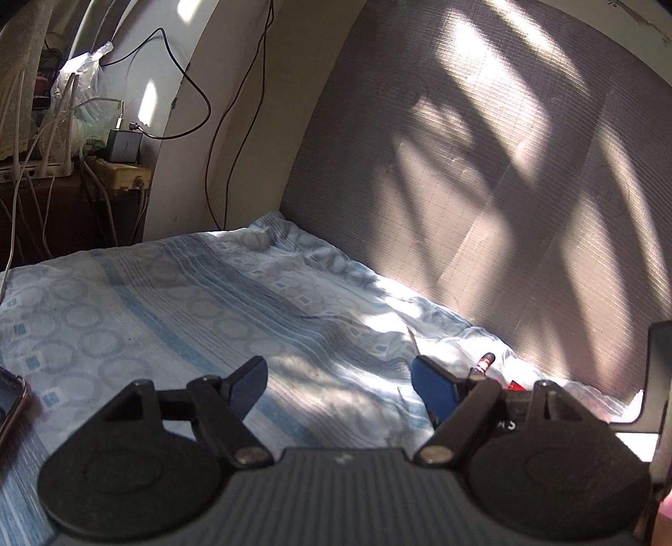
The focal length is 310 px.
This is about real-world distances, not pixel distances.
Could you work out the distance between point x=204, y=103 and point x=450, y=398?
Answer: The distance of point x=204, y=103 from point x=450, y=398 is about 54.2 centimetres.
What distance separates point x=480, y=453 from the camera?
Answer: The camera sees point x=480, y=453 at a depth of 5.6 centimetres.
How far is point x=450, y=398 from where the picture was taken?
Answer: In camera coordinates, point x=450, y=398 has a depth of 11.1 centimetres.
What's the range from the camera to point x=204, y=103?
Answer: Point x=204, y=103 sits 41.9 centimetres from the camera.
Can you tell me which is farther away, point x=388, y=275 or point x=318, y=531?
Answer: Given point x=388, y=275 and point x=318, y=531, the farther one from the lens is point x=388, y=275.
